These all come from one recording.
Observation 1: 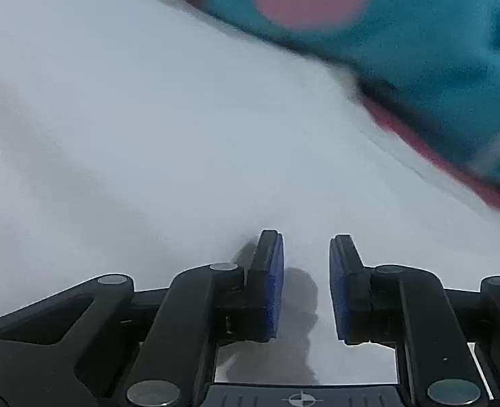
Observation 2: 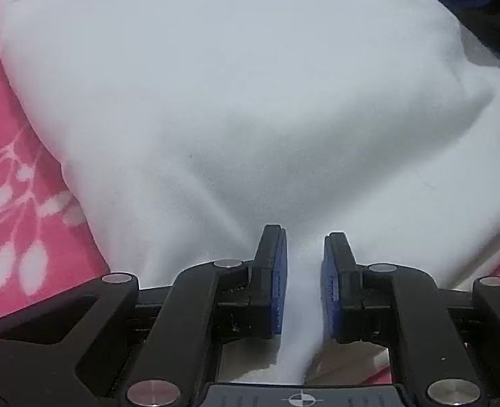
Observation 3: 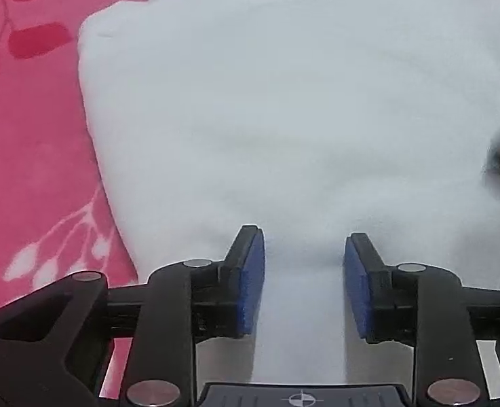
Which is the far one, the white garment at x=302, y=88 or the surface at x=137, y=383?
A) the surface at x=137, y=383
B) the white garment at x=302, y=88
B
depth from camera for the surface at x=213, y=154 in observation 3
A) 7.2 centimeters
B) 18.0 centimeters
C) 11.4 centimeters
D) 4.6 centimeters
B
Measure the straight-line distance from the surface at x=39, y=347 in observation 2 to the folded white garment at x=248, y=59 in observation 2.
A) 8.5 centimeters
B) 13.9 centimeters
B
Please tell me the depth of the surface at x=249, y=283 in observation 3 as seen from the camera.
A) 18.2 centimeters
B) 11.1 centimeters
B
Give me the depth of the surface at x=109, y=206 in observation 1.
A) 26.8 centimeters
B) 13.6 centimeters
B
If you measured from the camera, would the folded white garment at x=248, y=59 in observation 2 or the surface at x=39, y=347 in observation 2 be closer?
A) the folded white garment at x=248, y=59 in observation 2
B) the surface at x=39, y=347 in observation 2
B
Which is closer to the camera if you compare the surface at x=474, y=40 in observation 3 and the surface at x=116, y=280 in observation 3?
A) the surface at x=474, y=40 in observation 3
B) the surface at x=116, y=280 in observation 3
B
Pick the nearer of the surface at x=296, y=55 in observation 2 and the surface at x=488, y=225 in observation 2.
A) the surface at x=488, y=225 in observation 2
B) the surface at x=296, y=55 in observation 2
A
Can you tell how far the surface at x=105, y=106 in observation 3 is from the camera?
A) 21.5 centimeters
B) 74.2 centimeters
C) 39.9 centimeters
A
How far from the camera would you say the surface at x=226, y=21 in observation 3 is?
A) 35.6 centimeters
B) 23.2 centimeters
B
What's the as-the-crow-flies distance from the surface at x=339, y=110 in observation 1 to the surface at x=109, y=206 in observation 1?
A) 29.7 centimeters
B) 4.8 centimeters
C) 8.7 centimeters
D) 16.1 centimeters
D
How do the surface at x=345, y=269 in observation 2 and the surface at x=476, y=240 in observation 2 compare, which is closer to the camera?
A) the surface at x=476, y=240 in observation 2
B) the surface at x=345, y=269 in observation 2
B
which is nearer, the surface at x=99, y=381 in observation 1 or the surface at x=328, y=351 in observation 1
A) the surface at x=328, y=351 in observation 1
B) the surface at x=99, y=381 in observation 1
B
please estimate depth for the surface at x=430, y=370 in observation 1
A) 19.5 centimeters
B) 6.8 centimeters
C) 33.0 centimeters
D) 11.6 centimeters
B
